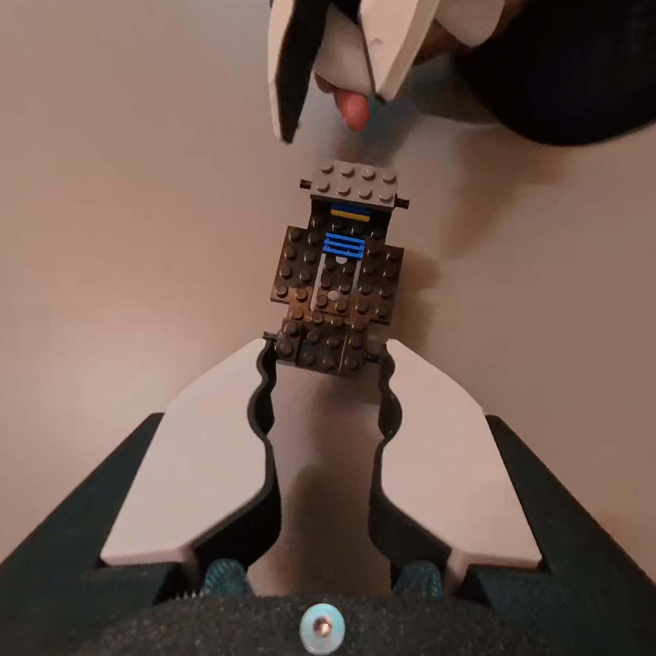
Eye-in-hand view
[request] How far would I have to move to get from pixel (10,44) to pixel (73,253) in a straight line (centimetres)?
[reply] 16.2 centimetres
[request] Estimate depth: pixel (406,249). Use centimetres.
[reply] 20.4 centimetres
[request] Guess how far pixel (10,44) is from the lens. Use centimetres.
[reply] 25.9 centimetres
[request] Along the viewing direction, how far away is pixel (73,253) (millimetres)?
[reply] 204 millimetres
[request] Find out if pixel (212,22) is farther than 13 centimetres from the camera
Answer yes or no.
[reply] Yes
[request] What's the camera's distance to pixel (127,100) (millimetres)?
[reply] 242 millimetres
